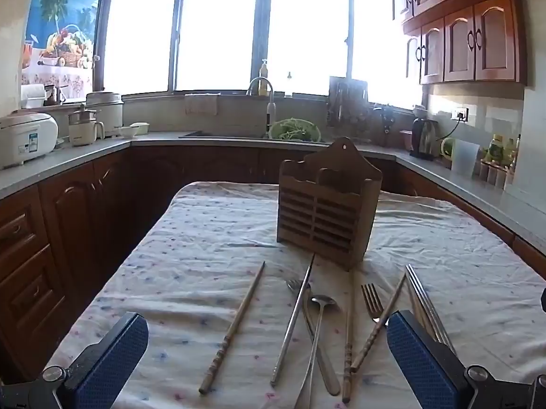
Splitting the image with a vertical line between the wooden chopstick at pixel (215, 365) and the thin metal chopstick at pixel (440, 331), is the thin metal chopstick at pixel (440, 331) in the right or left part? Right
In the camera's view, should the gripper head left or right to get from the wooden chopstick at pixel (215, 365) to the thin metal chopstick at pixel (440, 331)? Right
